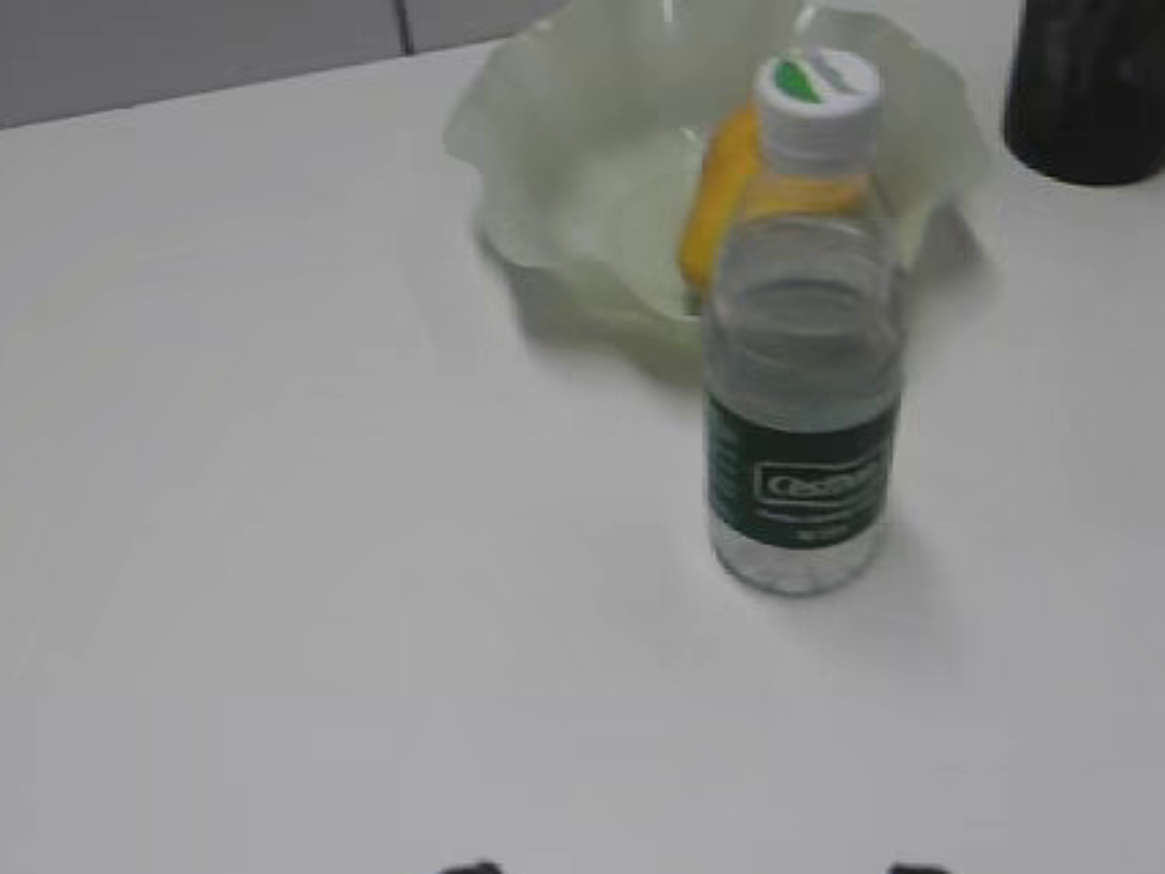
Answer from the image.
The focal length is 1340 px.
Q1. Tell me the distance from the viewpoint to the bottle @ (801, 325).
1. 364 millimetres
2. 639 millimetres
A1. 1.

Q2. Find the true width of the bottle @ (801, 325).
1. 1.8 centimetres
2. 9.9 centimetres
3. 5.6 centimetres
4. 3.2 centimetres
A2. 3.

